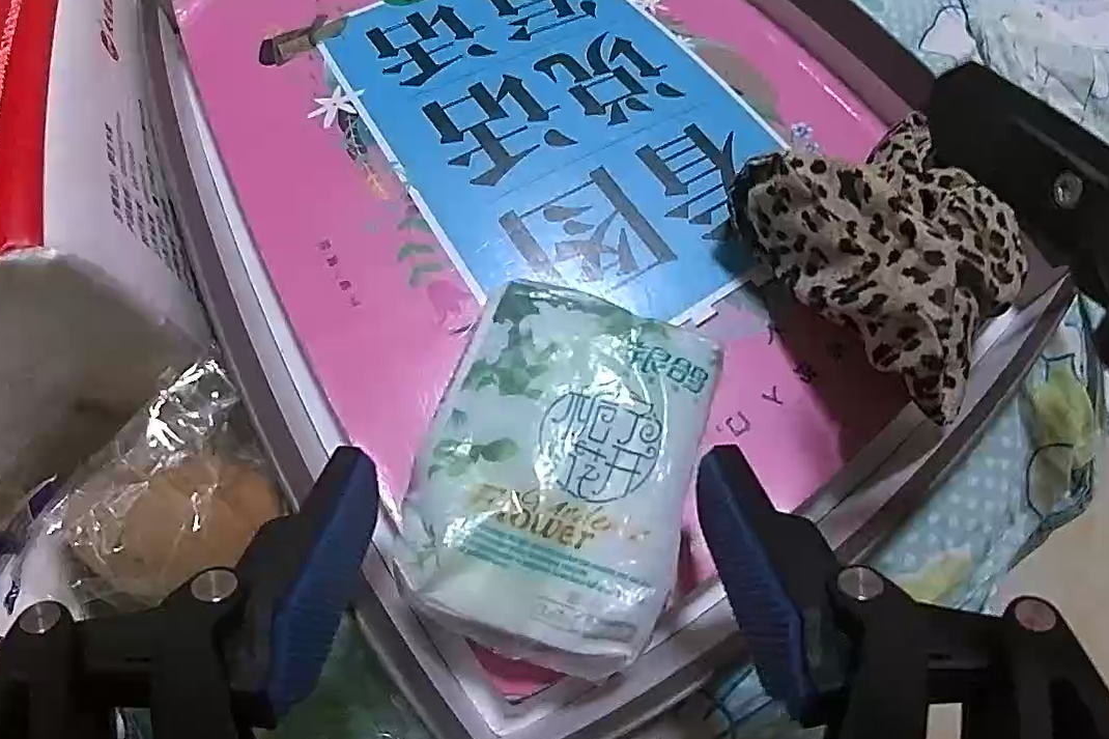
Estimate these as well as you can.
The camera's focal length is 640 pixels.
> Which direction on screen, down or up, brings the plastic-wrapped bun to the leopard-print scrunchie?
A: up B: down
A
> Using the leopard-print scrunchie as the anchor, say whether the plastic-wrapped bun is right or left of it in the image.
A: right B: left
B
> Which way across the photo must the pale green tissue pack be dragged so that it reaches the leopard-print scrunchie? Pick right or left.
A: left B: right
B
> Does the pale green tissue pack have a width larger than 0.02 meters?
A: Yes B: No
A
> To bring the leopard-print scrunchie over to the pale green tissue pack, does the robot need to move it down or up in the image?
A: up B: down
B
